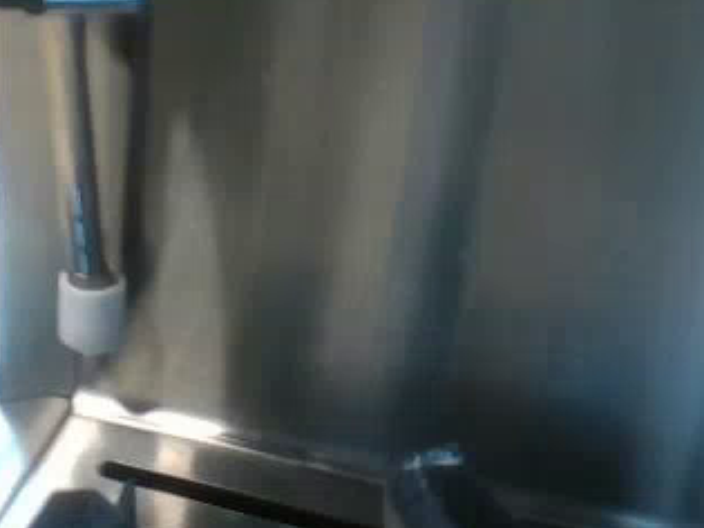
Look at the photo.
Prompt: Give me the depth of the surface at [678, 300].
A) 7 centimeters
B) 24 centimeters
C) 3 centimeters
D) 13 centimeters
Response: B

Prompt: Work out how far the surface at [700, 213] is from the camera's viewpoint.
A) 11 centimeters
B) 16 centimeters
C) 24 centimeters
Response: C

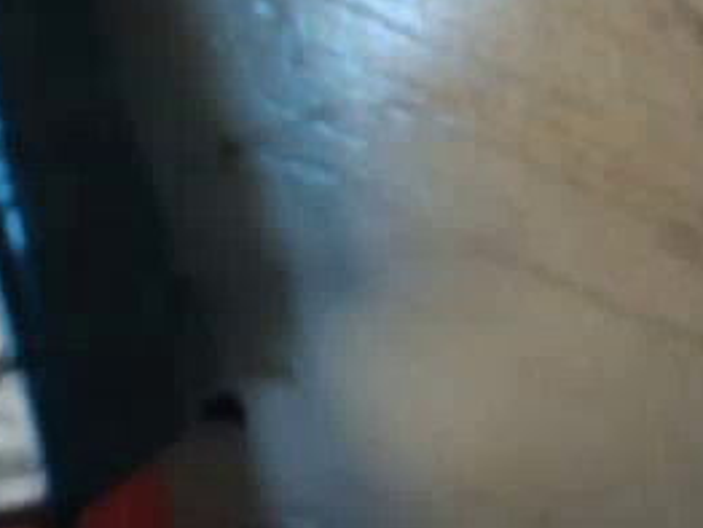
Prompt: Give me the depth of the surface at [653, 237].
A) 10 centimeters
B) 23 centimeters
C) 5 centimeters
Response: A

Prompt: Work out how far the surface at [269, 526] is from the camera's viewpoint.
A) 20 centimeters
B) 11 centimeters
C) 36 centimeters
Response: B

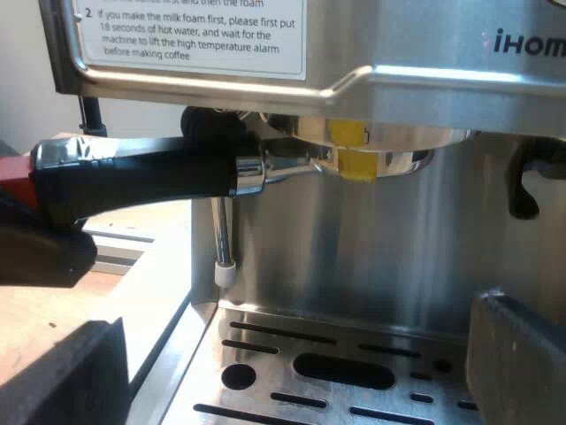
Prompt: Give me the depth of the metal holder seen at [296, 164].
A) 79 centimeters
B) 22 centimeters
C) 42 centimeters
D) 12 centimeters
Response: B

Prompt: Work out how far the steam wand seen at [221, 230] is from the camera's viewpoint.
A) 32 centimeters
B) 16 centimeters
Response: A

